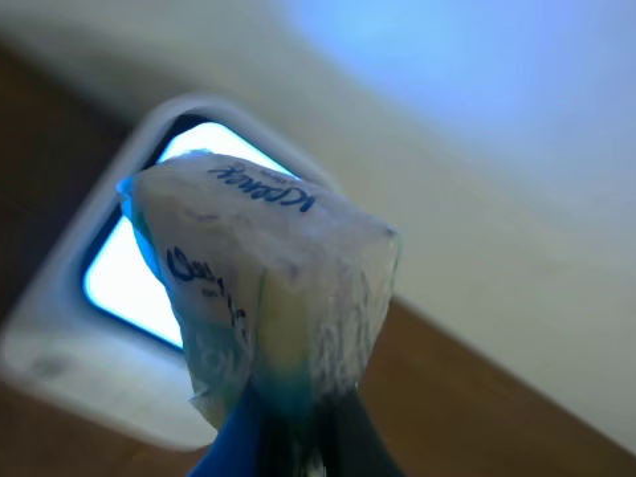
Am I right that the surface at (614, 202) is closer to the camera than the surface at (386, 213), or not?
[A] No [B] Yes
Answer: B
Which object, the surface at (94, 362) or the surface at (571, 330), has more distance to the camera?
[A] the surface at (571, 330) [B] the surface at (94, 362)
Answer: A
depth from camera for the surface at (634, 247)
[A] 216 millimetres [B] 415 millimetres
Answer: A
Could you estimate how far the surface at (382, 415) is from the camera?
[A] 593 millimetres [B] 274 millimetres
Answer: B
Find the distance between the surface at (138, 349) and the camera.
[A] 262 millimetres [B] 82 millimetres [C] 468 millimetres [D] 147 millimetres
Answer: D
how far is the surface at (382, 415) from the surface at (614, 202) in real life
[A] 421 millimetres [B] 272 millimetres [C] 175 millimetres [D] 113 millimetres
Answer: C
